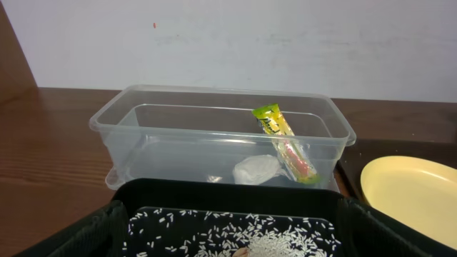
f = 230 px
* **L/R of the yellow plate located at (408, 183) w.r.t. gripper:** right
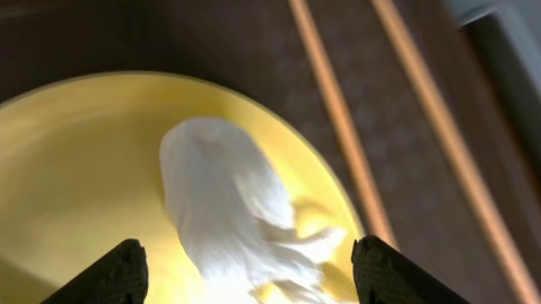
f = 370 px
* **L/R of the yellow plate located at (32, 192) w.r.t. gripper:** left
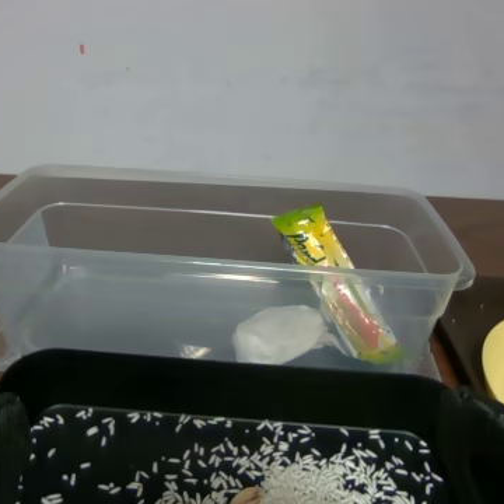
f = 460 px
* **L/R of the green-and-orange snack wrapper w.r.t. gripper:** right
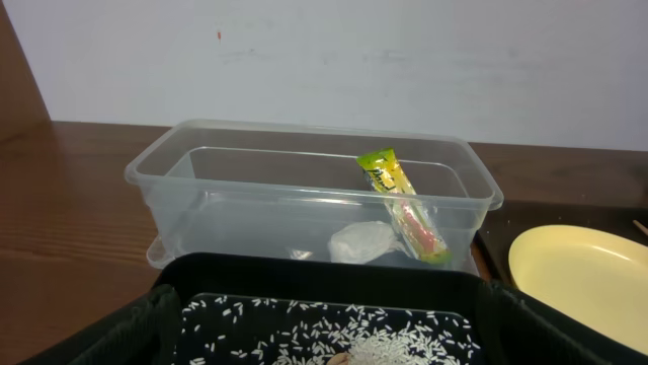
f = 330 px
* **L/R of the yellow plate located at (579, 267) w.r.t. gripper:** right
